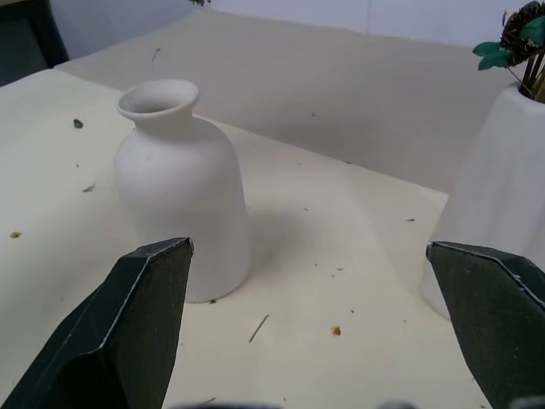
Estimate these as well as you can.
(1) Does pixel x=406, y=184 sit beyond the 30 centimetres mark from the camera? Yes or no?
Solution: Yes
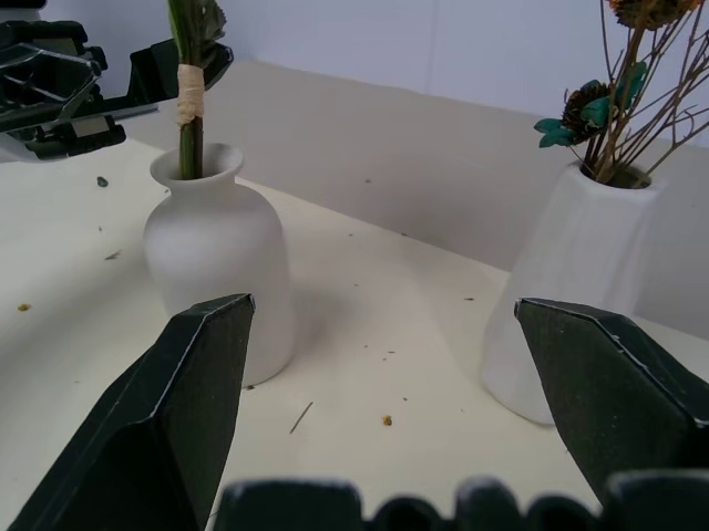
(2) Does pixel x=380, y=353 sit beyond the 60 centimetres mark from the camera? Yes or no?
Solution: No
